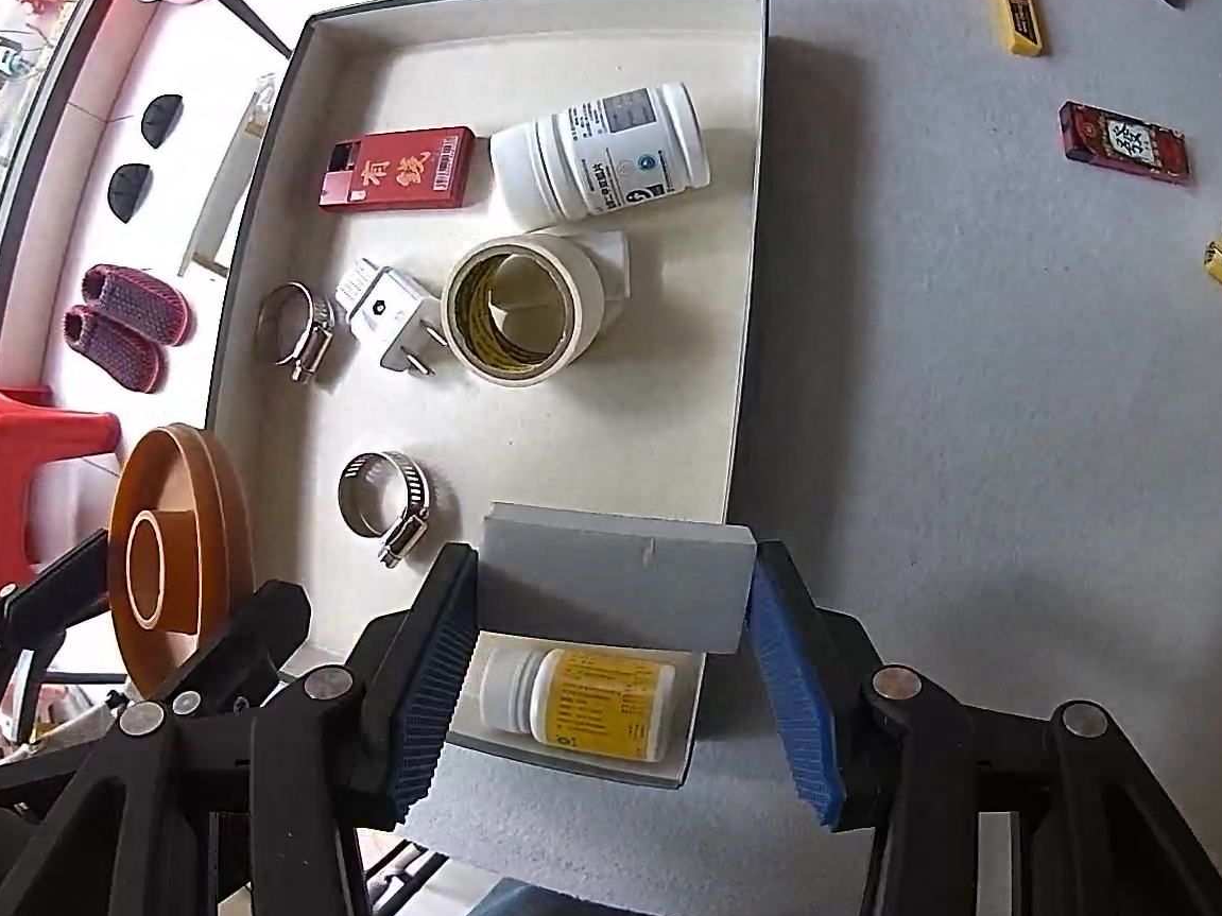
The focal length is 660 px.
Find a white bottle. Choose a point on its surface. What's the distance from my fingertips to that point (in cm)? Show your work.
Where the fingertips would meet: at (619, 569), depth ≈ 12.9 cm
White bottle: at (603, 153), depth ≈ 20.1 cm
Forward = object depth - fingertip depth = 20.1 - 12.9 = 7.2 cm
Right of the fingertips ≈ -0.5 cm
Down from the fingertips ≈ -11.2 cm
Total distance = √(forward² + right² + down²) = √(7.2² + (-0.5)² + (-11.2)²) = 13.3 cm
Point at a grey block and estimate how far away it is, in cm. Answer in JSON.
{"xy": [614, 585], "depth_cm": 11.3}
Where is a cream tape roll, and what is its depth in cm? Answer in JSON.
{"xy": [515, 309], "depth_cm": 24.0}
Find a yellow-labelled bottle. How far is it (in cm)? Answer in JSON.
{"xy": [582, 705], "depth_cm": 19.1}
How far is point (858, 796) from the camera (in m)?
0.061
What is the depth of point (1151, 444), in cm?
19.2
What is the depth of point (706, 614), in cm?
11.3
